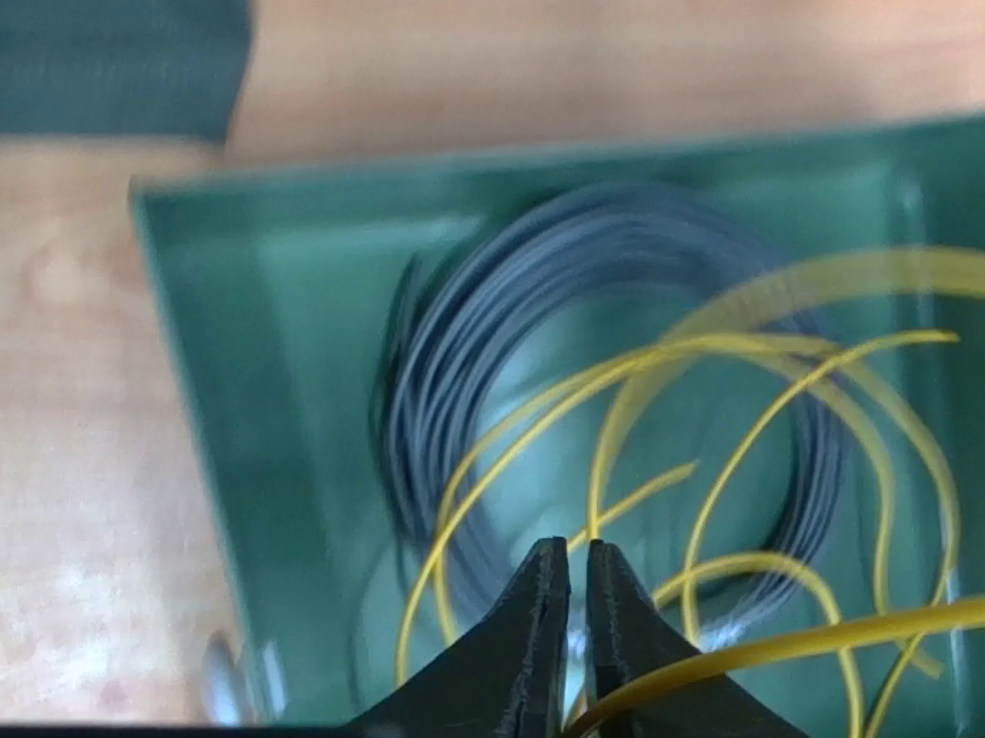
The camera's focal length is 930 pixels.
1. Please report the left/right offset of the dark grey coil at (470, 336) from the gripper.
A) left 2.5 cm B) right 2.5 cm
A
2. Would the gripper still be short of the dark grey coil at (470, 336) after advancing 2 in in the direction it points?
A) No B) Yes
B
